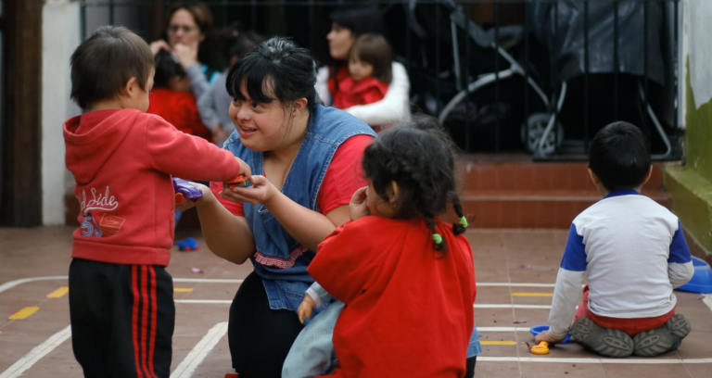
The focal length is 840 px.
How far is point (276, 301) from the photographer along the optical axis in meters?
3.04

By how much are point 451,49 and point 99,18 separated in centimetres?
305

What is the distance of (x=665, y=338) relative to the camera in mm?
3367

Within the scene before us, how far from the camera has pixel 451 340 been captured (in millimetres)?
2473

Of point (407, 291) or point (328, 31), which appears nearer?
point (407, 291)

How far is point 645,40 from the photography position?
6.30m

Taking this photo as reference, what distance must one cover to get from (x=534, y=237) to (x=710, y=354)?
2576 mm

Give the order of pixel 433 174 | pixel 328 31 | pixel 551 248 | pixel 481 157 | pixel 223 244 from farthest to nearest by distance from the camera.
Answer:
pixel 328 31 → pixel 481 157 → pixel 551 248 → pixel 223 244 → pixel 433 174

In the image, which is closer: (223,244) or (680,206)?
(223,244)

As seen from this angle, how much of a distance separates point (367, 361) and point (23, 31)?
5.04m

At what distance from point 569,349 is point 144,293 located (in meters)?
1.84

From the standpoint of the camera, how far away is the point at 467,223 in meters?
2.56

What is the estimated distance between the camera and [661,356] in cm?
341

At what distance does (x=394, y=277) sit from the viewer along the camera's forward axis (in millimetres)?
2443

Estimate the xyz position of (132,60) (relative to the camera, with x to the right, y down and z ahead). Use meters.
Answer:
(-0.68, -0.39, 2.57)

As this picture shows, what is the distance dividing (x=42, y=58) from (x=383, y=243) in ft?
16.2

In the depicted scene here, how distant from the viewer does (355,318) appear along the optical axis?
2.51 m

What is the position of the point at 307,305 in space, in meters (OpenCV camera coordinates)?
(-0.15, 0.36, 2.62)

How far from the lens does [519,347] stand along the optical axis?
11.8 feet

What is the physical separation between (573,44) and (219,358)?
4213mm

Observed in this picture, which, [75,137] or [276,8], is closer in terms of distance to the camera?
[75,137]

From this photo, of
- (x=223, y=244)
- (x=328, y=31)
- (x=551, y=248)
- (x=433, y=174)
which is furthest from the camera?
(x=328, y=31)

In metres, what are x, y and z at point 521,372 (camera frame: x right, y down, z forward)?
(0.65, 0.72, 3.29)
